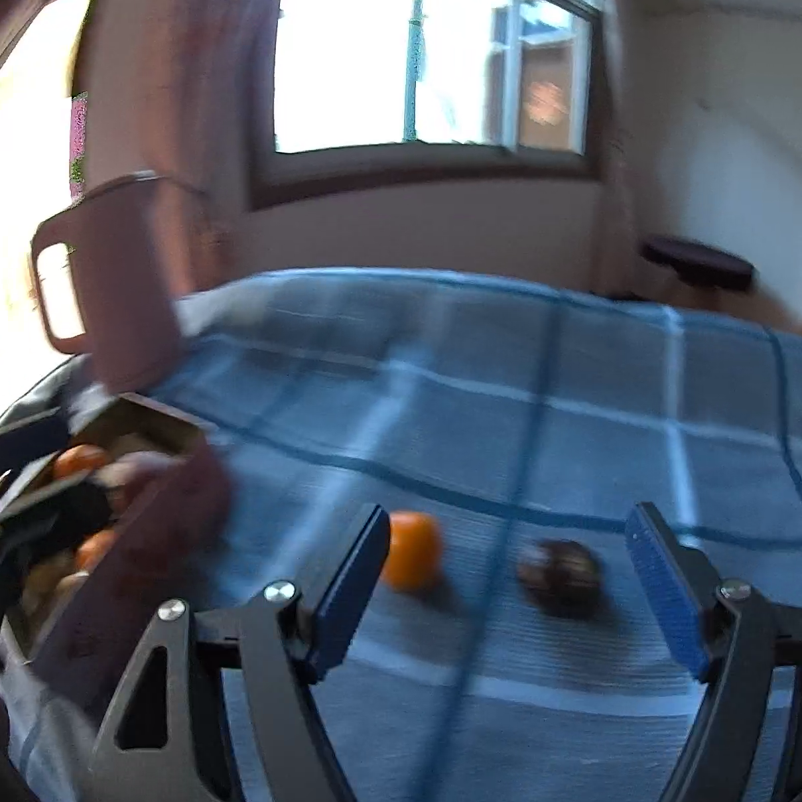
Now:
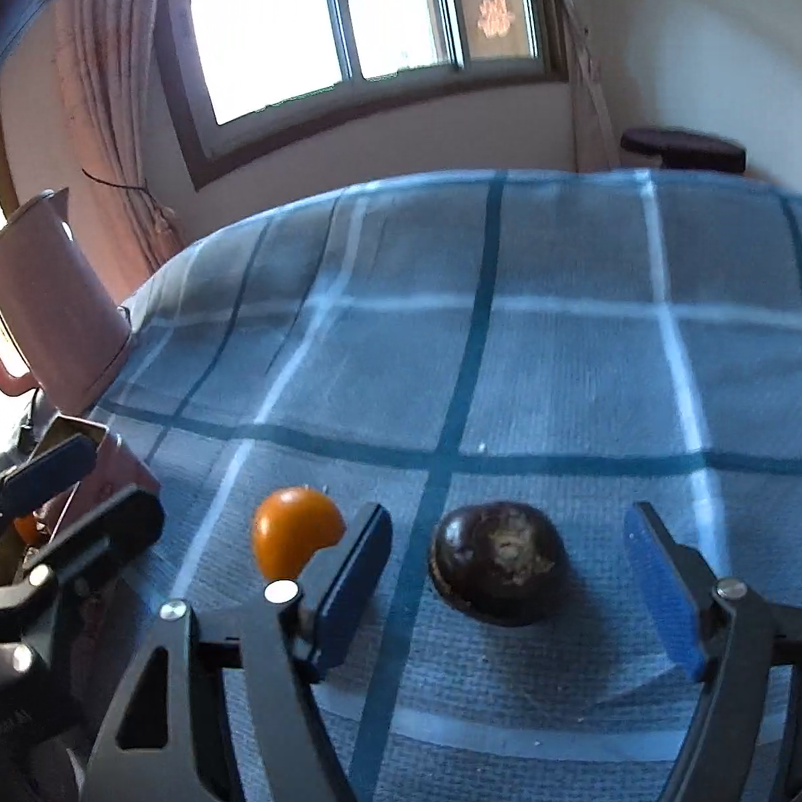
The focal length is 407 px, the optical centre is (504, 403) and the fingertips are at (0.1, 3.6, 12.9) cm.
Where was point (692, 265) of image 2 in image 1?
[698, 392]
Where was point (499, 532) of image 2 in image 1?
[569, 555]
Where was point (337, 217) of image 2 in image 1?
[421, 296]
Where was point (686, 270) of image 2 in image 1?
[693, 395]
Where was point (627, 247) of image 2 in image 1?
[651, 372]
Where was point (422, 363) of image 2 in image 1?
[493, 436]
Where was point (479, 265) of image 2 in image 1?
[539, 369]
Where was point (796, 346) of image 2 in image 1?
[769, 459]
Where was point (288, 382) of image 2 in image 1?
[380, 429]
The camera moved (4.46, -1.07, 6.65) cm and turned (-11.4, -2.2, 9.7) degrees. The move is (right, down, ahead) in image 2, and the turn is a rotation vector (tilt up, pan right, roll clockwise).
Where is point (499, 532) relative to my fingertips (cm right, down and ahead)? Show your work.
Match in image 1: (569, 555)
Lens distortion: small
Without the rotation = (569, 555) rotated by (11.4, 2.2, -9.7) degrees = (599, 456)
Shift in x = 599 − 499 = 100 px
Pixels from centre = 599 − 504 = 95 px
Depth = (focal length × move right − pixels from centre × move ahead) / shift = (407 × 4.46 − 95 × 6.65) / 100 = (1815.22 − 631.75) / 100 = 1183.47 / 100 = 11.8 cm
Right of the camera = (x − centre x) × depth / focal length = (499 − 504) × 11.8 / 407 = -0.1 cm
Down from the camera = (y − centre y) × depth / focal length = (532 − 403) × 11.8 / 407 = 3.7 cm
From the fingertips = (right, down, depth) − fingertips = (-0.1, 3.7, 11.8) − (0.1, 3.6, 12.9) = (-0.2, 0.1, -1.1) cm
Between the fingers? yes
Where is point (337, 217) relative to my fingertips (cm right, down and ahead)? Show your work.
Match in image 1: (421, 296)
Lens distortion: too large to triangulate
Depth by eye ≈ 27.4 cm
Right of the camera ≈ -13.1 cm
Down from the camera ≈ -14.6 cm
From the fingertips = (right, down, depth) − fingertips = (-13.1, -14.6, 27.4) − (0.1, 3.6, 12.9) = (-13.2, -18.2, 14.5) cm
Between the fingers? no
